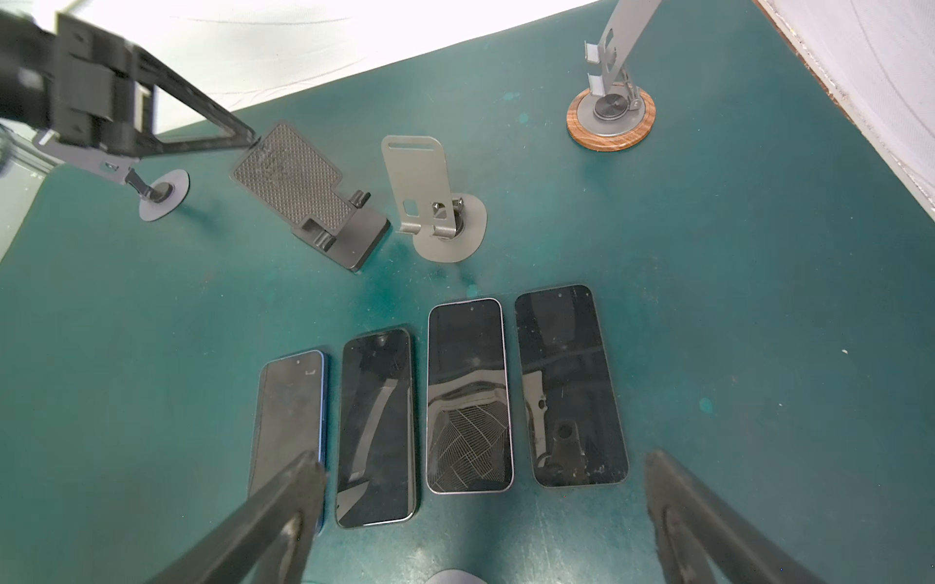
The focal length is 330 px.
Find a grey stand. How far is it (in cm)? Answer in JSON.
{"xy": [446, 228], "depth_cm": 30.3}
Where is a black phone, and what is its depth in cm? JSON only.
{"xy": [576, 432], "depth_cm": 25.3}
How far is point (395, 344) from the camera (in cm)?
31.5
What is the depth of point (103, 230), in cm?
50.6
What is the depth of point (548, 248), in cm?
32.5
